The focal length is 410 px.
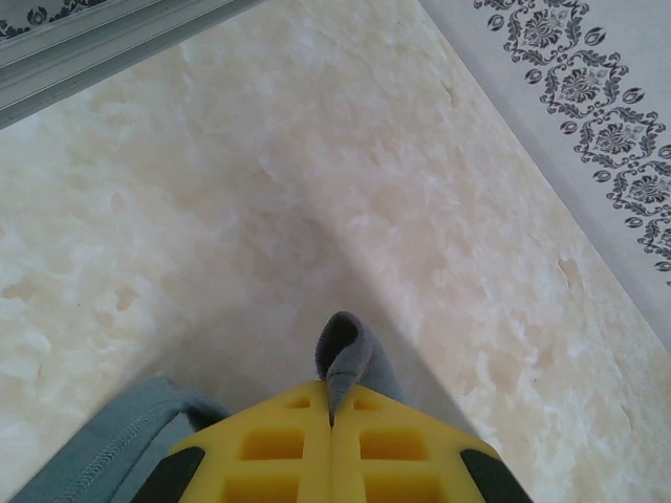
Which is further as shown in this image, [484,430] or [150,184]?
[484,430]

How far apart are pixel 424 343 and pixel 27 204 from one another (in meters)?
0.267

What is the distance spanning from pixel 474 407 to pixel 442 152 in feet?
0.705

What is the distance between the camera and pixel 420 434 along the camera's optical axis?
7.0 centimetres

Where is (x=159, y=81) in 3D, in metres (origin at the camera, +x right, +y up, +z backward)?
(-0.108, 0.111, -0.261)

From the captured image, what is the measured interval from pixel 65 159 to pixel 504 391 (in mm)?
355

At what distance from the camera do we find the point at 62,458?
7.67 inches

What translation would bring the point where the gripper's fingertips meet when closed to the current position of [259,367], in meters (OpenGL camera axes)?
(-0.043, -0.035, -0.159)

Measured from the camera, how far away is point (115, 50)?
0.263 meters

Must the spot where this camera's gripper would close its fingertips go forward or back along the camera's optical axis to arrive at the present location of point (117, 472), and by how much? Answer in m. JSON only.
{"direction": "forward", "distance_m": 0.101}

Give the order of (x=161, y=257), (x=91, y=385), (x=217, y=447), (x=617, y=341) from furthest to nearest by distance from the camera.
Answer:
(x=617, y=341)
(x=161, y=257)
(x=91, y=385)
(x=217, y=447)

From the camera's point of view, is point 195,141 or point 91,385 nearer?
point 91,385

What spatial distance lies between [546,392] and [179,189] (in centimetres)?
34.6

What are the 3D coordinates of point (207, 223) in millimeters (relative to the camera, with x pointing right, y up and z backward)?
(-75, 19, -256)

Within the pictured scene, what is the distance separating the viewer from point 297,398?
0.082 m

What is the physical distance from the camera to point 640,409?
42.0 cm

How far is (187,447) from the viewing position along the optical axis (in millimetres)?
64

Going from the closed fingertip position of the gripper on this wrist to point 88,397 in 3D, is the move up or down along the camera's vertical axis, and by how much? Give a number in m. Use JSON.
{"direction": "down", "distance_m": 0.039}

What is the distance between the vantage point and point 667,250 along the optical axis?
407 millimetres

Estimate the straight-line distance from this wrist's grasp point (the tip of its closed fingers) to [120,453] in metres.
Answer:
0.155

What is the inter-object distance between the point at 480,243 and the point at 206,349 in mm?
248

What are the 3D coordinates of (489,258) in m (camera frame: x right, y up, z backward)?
(0.142, -0.003, -0.364)

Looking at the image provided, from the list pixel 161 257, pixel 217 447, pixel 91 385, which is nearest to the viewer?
pixel 217 447

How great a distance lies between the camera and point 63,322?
0.692 feet

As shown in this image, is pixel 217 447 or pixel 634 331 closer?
pixel 217 447

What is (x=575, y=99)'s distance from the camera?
14.60 inches
